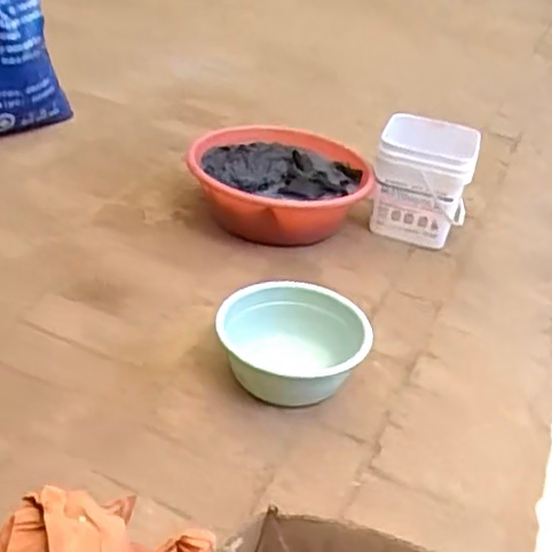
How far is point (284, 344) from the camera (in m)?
1.265
